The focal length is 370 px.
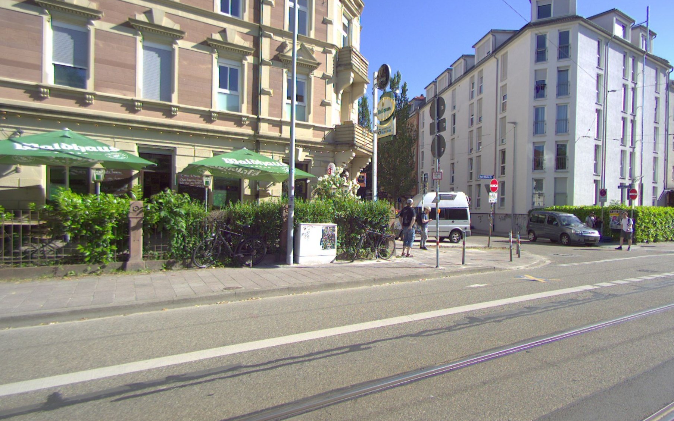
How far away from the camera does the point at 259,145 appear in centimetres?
1539

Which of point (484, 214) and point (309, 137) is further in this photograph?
point (484, 214)

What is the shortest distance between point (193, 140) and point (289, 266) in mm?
7639

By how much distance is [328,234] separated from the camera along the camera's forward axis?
10094 millimetres

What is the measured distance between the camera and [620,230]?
17.4m

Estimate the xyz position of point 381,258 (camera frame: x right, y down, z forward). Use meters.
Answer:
(1.30, 1.33, 10.60)

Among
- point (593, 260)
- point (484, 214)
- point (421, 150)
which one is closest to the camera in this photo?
point (593, 260)

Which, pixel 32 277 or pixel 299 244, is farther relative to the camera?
pixel 299 244

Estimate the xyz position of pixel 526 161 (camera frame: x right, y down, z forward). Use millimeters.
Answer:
(14843, -3689, 28521)

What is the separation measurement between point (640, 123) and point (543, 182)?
1380cm

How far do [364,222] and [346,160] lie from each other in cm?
823

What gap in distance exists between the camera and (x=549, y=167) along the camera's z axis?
27.8m

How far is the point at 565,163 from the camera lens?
2740 centimetres

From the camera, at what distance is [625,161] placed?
3156 centimetres

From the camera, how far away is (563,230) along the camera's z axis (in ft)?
64.8

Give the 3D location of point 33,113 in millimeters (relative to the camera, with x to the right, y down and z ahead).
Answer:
(-9624, -2951, 11800)

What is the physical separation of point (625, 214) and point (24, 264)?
2227cm

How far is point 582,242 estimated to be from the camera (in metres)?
19.5

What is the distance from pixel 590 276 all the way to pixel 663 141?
1502 inches

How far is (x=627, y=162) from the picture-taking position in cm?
3213

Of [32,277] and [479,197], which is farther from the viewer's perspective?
[479,197]

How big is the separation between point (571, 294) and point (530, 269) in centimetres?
305

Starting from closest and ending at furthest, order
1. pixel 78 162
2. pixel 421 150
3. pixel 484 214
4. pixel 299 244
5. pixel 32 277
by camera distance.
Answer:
pixel 32 277, pixel 299 244, pixel 78 162, pixel 484 214, pixel 421 150
